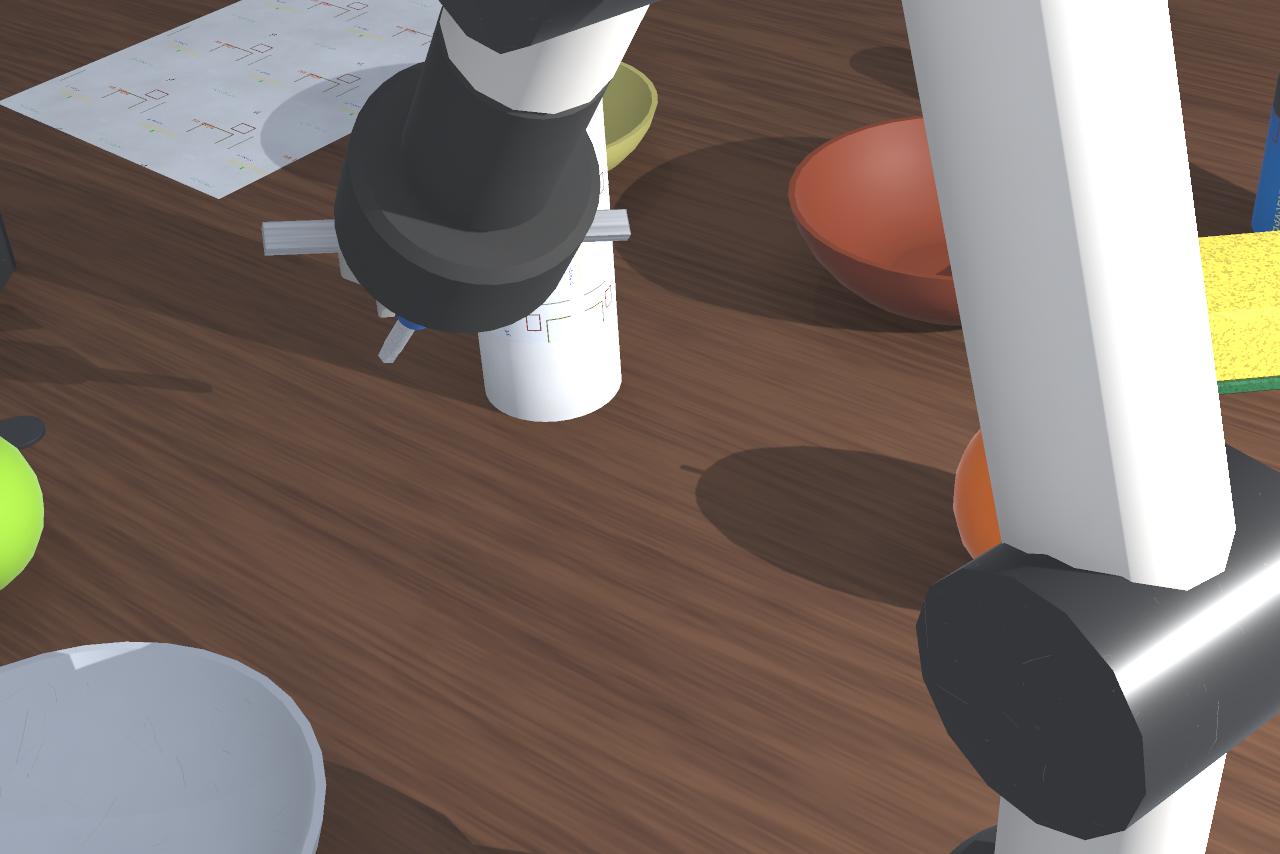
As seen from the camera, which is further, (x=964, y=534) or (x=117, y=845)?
(x=964, y=534)

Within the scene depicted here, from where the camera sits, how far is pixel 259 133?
3.169 feet

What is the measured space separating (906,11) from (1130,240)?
0.064 meters

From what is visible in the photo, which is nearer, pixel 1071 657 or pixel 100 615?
pixel 1071 657

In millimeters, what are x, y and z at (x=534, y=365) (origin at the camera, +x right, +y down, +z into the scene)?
(-44, -25, 709)

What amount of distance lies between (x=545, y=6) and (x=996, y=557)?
16.0cm

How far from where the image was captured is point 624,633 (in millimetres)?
617

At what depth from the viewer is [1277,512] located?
384 mm

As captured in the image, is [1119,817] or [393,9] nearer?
[1119,817]

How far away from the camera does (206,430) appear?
733 millimetres

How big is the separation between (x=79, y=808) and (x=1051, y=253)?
14.53 inches

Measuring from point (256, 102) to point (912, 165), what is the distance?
1.306 ft

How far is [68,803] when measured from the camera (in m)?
0.548

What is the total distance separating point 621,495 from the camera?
682mm

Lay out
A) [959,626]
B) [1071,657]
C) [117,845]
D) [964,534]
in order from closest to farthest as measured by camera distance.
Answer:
1. [1071,657]
2. [959,626]
3. [117,845]
4. [964,534]

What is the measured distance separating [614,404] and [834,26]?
414 mm

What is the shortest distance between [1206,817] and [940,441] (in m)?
0.301

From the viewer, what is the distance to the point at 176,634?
0.628 meters

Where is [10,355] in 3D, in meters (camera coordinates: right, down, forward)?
(-0.291, -0.033, 0.790)

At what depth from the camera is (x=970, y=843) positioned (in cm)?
48.8

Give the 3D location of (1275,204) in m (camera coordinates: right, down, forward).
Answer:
(0.287, -0.100, 0.772)

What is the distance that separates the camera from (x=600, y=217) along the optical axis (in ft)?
1.994

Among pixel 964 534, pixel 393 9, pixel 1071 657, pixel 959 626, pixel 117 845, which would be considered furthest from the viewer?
pixel 393 9
